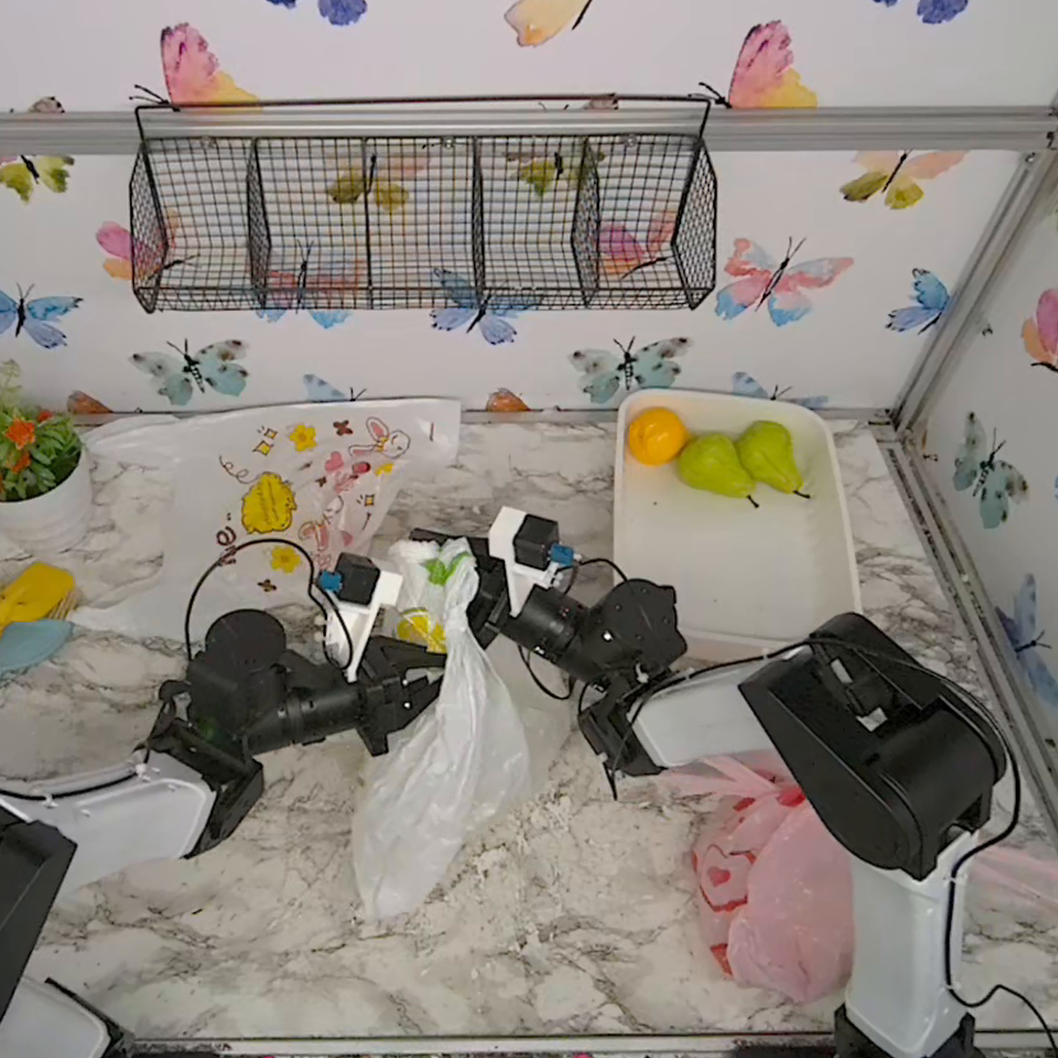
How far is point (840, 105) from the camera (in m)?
0.95
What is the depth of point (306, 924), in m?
0.85
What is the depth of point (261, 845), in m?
0.89
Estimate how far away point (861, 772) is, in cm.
52.7
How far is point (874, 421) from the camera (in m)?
1.26
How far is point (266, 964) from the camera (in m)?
0.82
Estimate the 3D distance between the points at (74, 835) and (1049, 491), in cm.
99.0
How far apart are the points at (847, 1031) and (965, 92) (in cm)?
85.5
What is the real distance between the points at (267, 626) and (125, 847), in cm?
17.9
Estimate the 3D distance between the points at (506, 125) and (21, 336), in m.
0.63
